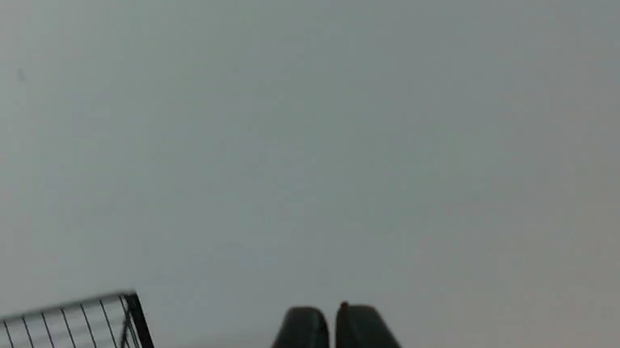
[request] Give a pixel on a pale wall, and its distance along the optical axis in mm.
[reply] 292,68, 545 millimeters
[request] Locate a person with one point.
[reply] no person in this image
[request] What distance is there between the surface at 186,94 and the surface at 522,319 in mm? Roughly is fine.
[reply] 324
[request] What distance separates the surface at 385,79 from the camera in mm? Roughly is fine.
[reply] 546
